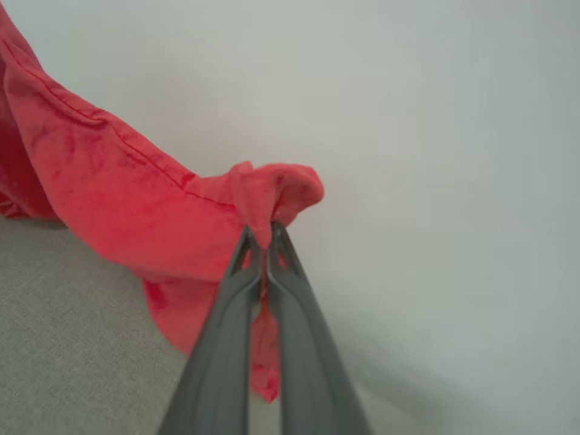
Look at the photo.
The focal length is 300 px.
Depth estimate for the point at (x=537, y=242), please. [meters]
Somewhere near 0.290 m.
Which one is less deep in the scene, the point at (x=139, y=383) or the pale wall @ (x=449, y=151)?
The point at (x=139, y=383), by the look of it.
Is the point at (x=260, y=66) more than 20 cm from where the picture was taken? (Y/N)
Y
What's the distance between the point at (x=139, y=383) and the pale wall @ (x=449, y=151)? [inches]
Close to 12.7 in.
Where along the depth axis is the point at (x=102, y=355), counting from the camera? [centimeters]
Maybe 21.8 cm.
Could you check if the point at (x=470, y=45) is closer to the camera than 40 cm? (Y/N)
Y
